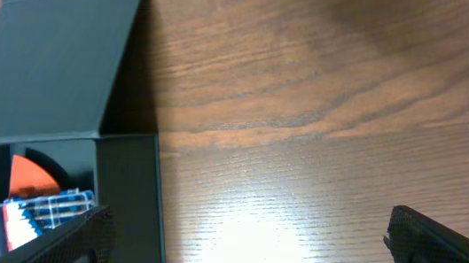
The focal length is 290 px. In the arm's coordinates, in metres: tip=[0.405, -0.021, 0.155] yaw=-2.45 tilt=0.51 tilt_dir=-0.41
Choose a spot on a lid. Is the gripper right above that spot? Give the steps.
Lid: pixel (45, 56)
Spot straight below the gripper: (295, 168)
Gap right in the image ~ -0.236 m
Gap up in the image ~ 0.103 m
Image right, in the arm's axes = (cos(yaw), sin(yaw)) = (cos(-2.45), sin(-2.45)) = (-0.770, -0.638)
Image up, in the arm's axes = (-sin(yaw), cos(yaw)) = (0.638, -0.770)
Move = gap right * image right + gap up * image up = -0.236 * (-0.770, -0.638) + 0.103 * (0.638, -0.770) = (0.247, 0.071) m
New position = tip + move = (0.405, -0.021) + (0.247, 0.071) = (0.652, 0.050) m
Length of the move = sqrt(0.247**2 + 0.071**2) = 0.257 m
Lined up (within 0.02 m)? 0.257 >= 0.02, so no
